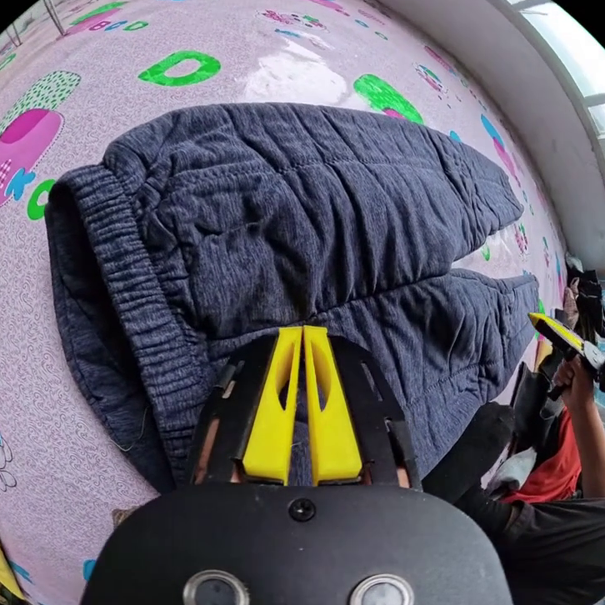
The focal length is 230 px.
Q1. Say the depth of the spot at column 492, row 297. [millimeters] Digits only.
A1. 309

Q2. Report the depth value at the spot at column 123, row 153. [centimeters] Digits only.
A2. 13

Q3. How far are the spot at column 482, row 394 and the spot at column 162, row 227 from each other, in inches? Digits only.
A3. 18

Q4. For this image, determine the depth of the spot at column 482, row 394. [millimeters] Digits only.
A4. 287

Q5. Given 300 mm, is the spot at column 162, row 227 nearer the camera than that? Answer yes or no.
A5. Yes

